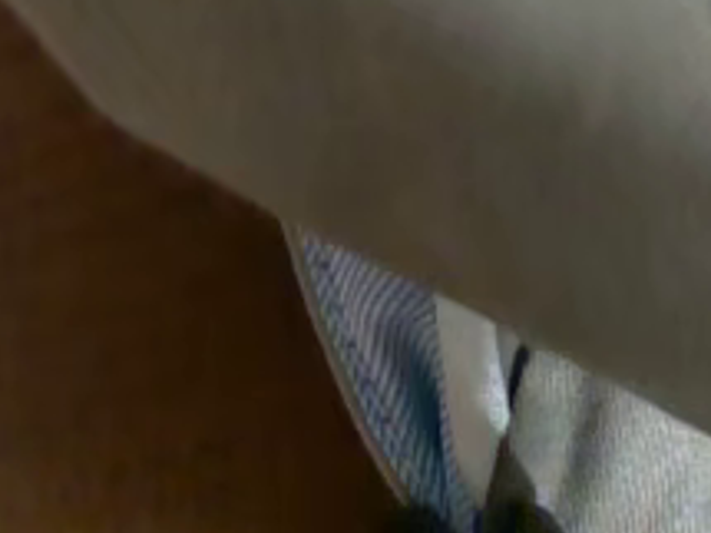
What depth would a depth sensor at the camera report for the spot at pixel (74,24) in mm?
Approx. 87 mm

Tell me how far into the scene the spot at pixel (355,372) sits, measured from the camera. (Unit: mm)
Approx. 92 mm

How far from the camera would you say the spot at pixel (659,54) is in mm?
Approx. 87 mm

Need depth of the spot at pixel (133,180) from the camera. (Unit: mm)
Approx. 92 mm

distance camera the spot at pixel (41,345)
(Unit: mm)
Approx. 94 mm

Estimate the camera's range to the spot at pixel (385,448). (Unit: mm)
Approx. 93 mm

